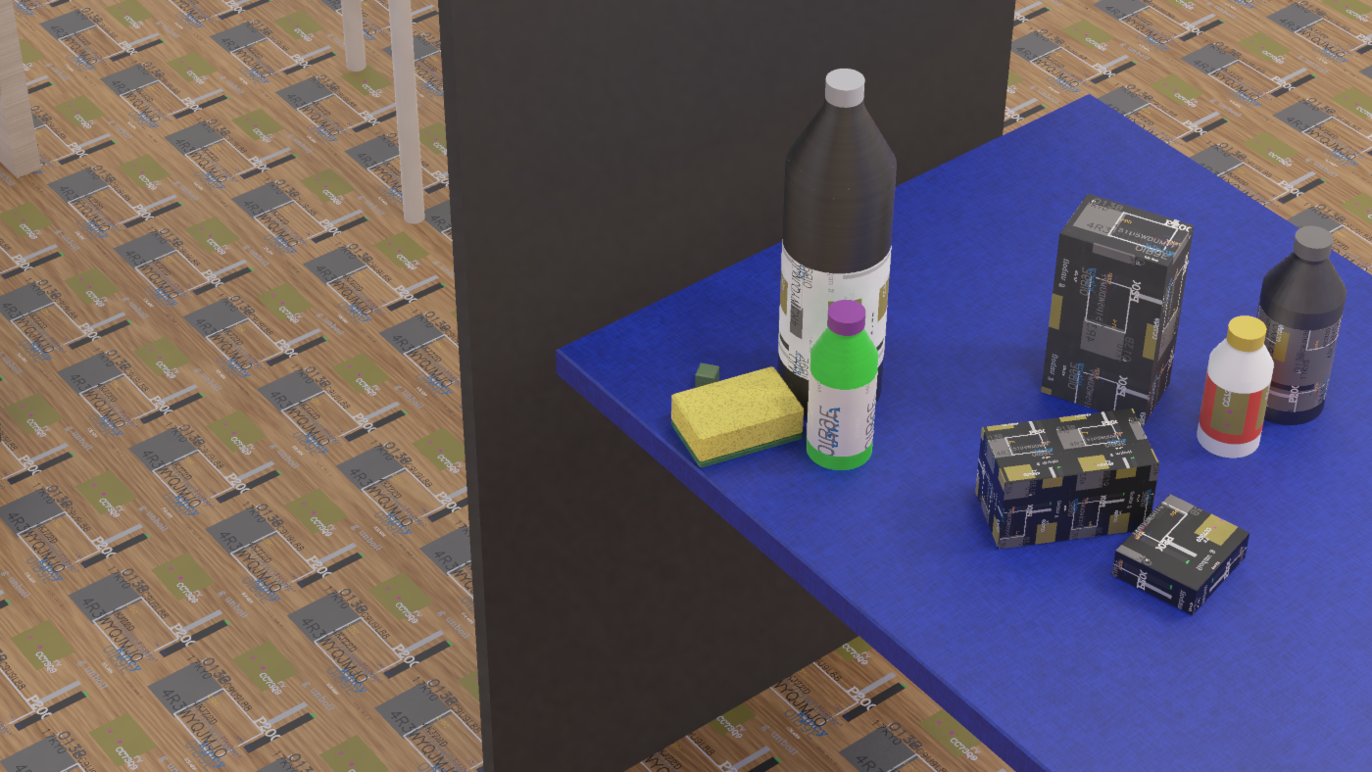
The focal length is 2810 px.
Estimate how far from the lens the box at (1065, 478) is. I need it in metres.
2.18
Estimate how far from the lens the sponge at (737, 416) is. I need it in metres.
2.28
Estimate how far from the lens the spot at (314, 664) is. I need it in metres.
3.15
